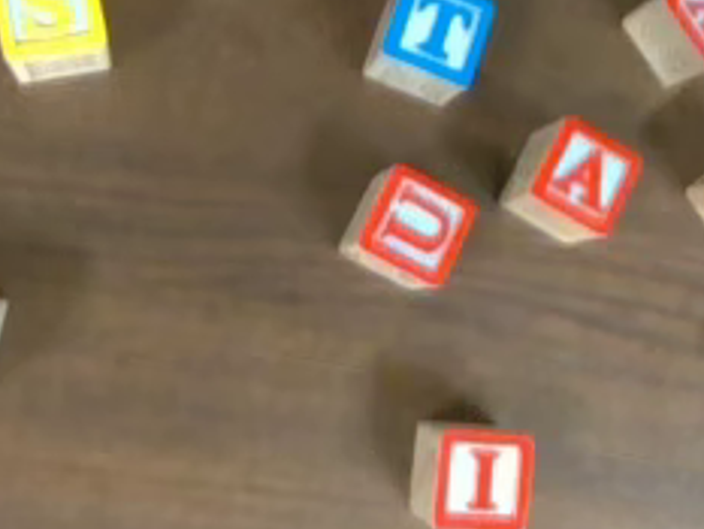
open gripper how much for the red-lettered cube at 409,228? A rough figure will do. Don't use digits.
three centimetres
